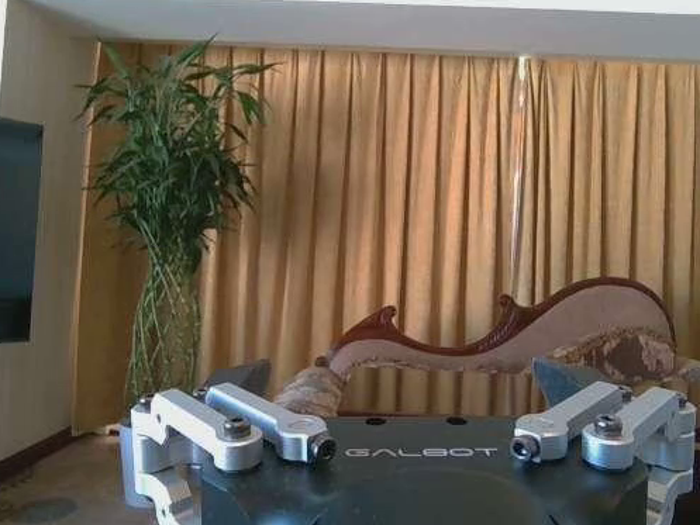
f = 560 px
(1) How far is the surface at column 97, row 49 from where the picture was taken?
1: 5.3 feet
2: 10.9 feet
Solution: 2
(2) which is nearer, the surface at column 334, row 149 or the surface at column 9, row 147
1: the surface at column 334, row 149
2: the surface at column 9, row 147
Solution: 2
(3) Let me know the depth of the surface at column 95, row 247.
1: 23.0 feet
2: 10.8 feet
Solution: 2
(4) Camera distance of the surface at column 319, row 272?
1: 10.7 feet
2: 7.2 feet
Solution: 1
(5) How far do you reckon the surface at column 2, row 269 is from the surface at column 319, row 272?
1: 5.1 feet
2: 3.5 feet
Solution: 1
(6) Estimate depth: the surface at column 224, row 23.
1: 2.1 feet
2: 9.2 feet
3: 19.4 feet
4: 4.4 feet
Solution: 2
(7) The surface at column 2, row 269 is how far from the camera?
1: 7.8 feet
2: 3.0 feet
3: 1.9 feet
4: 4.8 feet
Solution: 1
